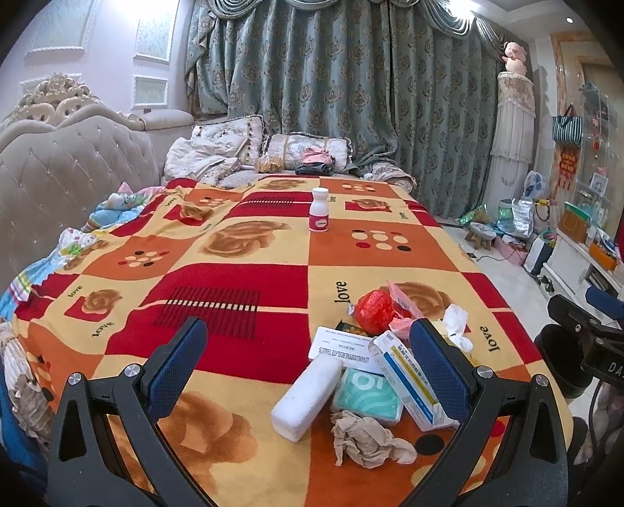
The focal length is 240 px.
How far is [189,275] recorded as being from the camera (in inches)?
16.72

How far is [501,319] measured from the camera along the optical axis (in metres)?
0.33

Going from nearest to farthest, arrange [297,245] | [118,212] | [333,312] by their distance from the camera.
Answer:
1. [333,312]
2. [297,245]
3. [118,212]

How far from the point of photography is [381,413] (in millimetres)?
196

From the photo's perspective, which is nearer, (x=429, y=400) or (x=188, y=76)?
(x=429, y=400)

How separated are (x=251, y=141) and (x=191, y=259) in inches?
62.77

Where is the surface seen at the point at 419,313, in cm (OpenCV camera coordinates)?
(14.9, 7.9, 29.5)

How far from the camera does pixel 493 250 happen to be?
1664mm

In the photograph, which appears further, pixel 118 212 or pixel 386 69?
pixel 386 69

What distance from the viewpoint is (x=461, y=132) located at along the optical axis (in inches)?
70.29

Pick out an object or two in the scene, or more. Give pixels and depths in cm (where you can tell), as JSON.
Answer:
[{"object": "teal tissue pack", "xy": [366, 395], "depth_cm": 21.3}, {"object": "blanket-covered bed", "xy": [242, 273], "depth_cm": 43.9}, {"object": "padded headboard", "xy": [58, 183]}, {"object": "medicine box", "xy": [410, 382], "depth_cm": 20.4}, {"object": "white foam block", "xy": [306, 397], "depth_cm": 18.5}, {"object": "red crumpled bag", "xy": [374, 306], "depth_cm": 29.9}]

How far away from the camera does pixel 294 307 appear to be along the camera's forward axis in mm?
367

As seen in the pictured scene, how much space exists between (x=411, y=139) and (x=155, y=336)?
2.27 m

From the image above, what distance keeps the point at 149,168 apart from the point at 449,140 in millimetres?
2538

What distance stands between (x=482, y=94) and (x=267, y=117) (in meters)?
2.17

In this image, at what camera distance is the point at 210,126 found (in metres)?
1.79

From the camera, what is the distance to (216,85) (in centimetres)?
166.2

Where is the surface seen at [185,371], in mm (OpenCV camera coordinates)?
(-52, 48, 82)
